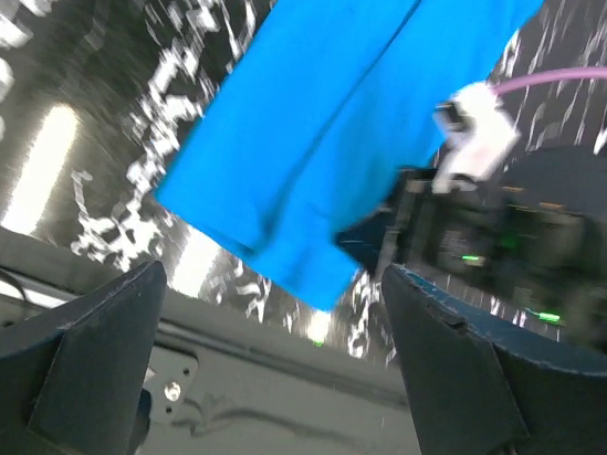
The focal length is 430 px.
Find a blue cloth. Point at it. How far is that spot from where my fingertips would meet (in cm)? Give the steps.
Where the fingertips would meet: at (273, 274), depth ≈ 14.9 cm
Blue cloth: at (377, 32), depth ≈ 41.5 cm
Forward = object depth - fingertip depth = 41.5 - 14.9 = 26.6 cm
Right of the fingertips ≈ 9.7 cm
Down from the fingertips ≈ -19.9 cm
Total distance = sqrt(forward^2 + right^2 + down^2) = sqrt(26.6^2 + 9.7^2 + (-19.9)^2) = 34.6 cm
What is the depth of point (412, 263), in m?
0.336
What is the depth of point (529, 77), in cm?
48.2
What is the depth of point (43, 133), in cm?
34.2
